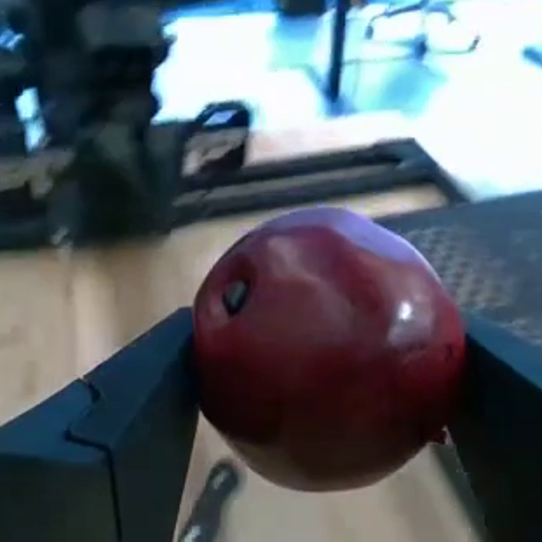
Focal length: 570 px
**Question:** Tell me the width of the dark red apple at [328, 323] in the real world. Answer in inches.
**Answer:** approximately 1.7 inches

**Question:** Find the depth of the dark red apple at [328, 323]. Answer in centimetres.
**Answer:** approximately 8.3 centimetres

